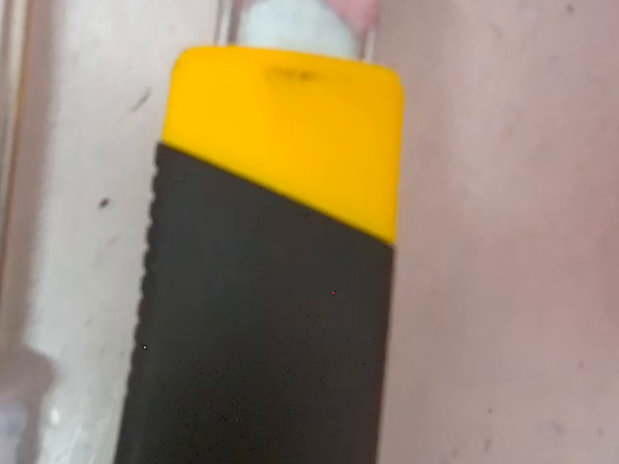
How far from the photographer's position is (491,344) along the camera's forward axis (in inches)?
4.57

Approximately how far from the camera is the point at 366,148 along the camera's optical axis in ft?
0.256

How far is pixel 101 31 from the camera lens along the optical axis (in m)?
0.100

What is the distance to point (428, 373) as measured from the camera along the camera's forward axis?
0.115 metres

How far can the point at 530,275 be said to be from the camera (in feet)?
0.381

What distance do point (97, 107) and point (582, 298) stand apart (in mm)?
87

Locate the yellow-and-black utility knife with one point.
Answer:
(260, 362)

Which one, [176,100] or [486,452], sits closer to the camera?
[176,100]

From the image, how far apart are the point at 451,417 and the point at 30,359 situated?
0.074m

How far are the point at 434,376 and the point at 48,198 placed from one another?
0.236 feet

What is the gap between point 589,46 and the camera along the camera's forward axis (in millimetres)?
114

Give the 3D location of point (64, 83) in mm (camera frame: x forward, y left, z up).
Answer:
(99, 40, 22)

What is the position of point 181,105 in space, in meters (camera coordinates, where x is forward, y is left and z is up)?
(0.076, 0.016, 0.014)

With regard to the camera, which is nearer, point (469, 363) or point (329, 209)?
point (329, 209)

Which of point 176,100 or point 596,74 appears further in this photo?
point 596,74

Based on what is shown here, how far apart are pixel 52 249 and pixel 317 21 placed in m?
0.055

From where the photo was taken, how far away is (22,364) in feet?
0.336

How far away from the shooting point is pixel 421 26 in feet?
0.358
